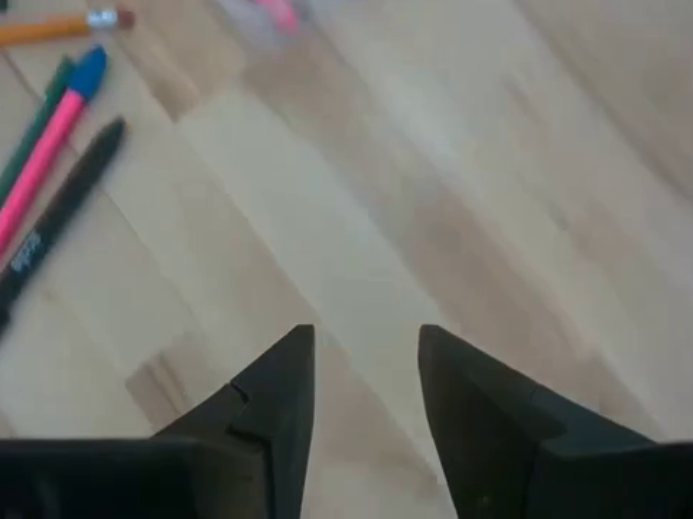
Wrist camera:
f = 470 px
Please compute the straight-line distance between the surface at column 62, row 196 and the surface at column 390, row 131. No need to be exact.

15 centimeters

Quick check: how far is the surface at column 272, row 169 from the surface at column 407, row 466? No need to be exact.

14 centimeters

quick q: the surface at column 41, row 41 under 15 centimeters from the cam?

no

How far off is the surface at column 78, row 411 from the surface at column 224, row 195? No need to be exact.

12 centimeters

From the camera, how far is the surface at column 272, row 169? No need to be exact.

21 centimeters

How much distance separates the camera from the surface at column 224, row 195? No need to be exact.

21 centimeters

How far into the scene is the surface at column 78, row 411, counting from the camera? No need to be exact.

20 centimeters

